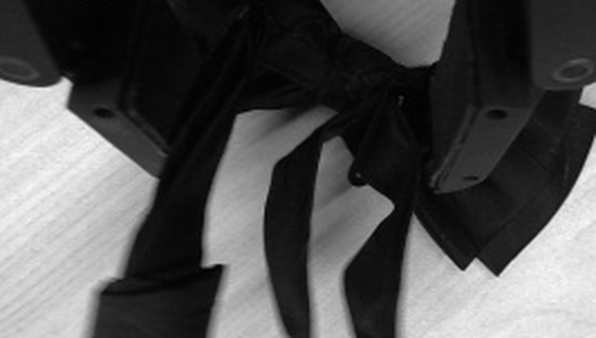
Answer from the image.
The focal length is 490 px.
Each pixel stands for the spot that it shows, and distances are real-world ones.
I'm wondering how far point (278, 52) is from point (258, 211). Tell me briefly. Looks like 47 millimeters.
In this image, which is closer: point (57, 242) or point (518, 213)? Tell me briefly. Point (518, 213) is in front.
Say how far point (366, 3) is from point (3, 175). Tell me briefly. Roughly 102 millimeters.
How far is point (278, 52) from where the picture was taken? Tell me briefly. Somewhere near 95 millimeters.
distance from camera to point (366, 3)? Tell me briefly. It's about 118 millimeters away.
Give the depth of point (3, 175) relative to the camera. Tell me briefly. That's 133 millimeters.
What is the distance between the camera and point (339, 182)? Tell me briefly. 124 millimeters, roughly.
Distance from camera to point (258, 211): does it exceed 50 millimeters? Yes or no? Yes.
